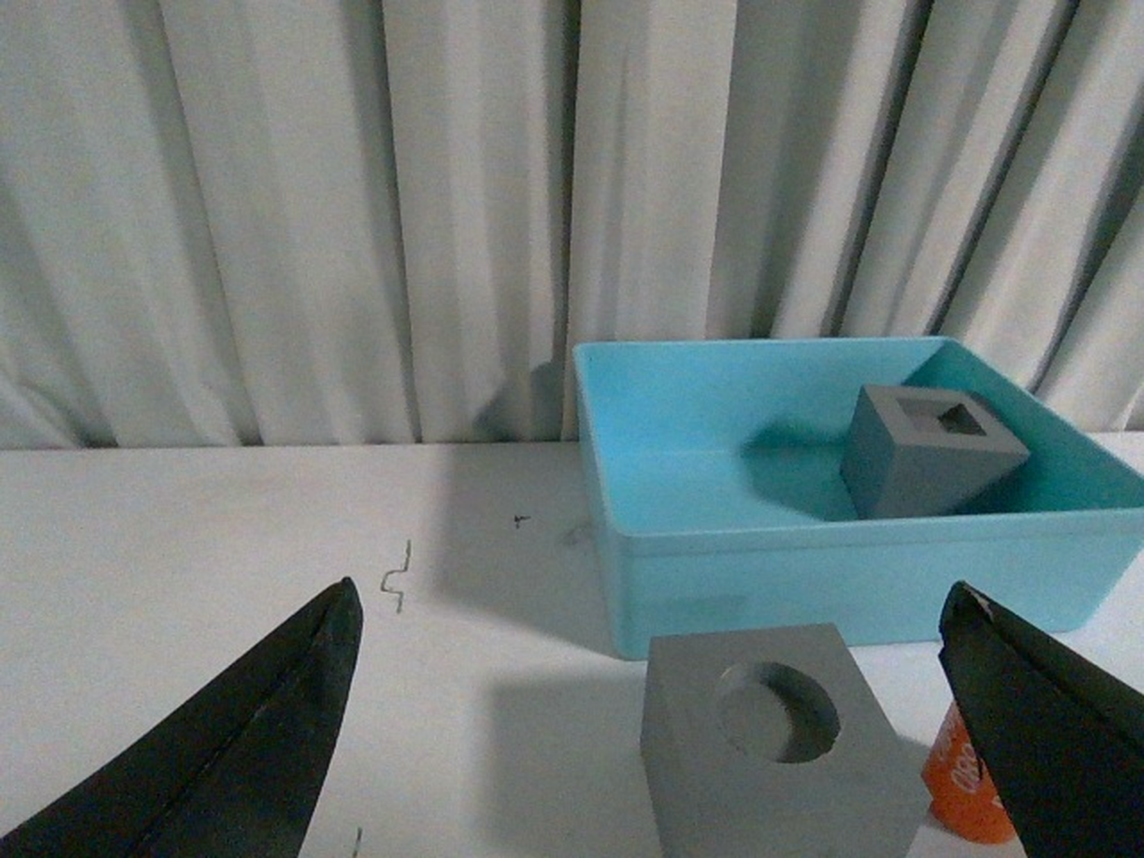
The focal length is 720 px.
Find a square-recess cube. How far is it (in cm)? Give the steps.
Position in the image: (926, 447)
Edges: (847, 450), (1027, 458)
Apparent size = √((1027 − 847)² + (458 − 450)²) = 180 px
Actual size ≈ 12.1 cm
Depth = focal length × actual size ÷ apparent size = 720 × 12.1 ÷ 180 = 48.4 cm
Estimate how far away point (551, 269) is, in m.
0.539
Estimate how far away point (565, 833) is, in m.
0.330
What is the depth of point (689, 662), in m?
0.315
